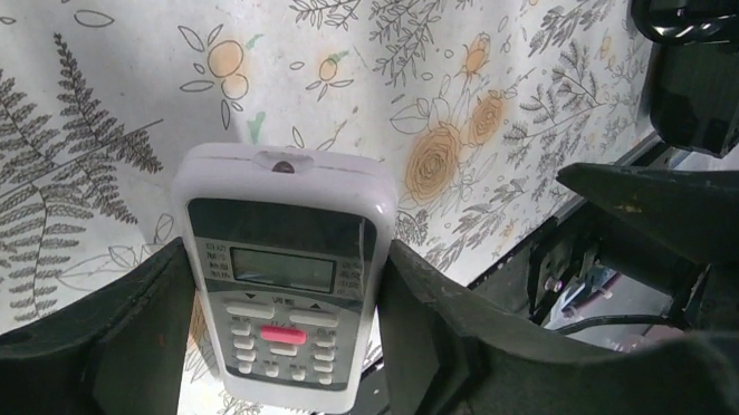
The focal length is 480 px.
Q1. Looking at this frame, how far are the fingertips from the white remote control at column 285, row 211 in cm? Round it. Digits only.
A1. 4

